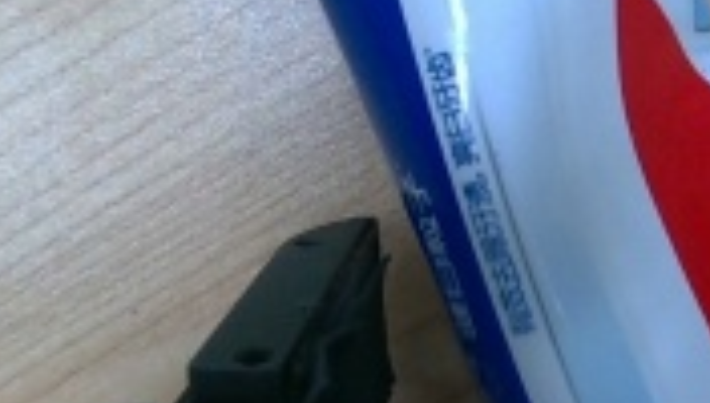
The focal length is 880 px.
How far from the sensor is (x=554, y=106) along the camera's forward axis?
72 mm

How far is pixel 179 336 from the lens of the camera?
11.9 centimetres

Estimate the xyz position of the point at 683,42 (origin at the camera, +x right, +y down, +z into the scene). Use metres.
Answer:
(0.032, -0.016, 0.084)

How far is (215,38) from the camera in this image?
0.376 ft

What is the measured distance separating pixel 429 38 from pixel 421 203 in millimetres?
14

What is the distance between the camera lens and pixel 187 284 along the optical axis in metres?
0.118

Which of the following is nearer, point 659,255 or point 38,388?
point 659,255

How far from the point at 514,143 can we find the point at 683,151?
0.84 inches

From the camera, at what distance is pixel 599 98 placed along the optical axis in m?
0.075

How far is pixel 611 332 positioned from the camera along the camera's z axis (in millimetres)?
73

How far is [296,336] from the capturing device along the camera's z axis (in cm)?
7.6

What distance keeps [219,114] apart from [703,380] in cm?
6.7

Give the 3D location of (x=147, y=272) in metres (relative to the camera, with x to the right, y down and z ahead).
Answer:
(-0.025, 0.009, 0.118)

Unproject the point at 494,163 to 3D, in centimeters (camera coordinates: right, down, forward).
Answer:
(1.1, -0.3, 7.1)

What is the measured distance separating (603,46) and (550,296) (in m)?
0.022

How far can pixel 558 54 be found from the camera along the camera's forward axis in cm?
7.3

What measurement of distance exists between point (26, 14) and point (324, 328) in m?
0.060

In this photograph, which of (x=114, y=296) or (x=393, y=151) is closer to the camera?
(x=393, y=151)

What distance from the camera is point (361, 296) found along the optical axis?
0.089 meters

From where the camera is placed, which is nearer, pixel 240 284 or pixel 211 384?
pixel 211 384

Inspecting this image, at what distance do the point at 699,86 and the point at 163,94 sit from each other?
65mm
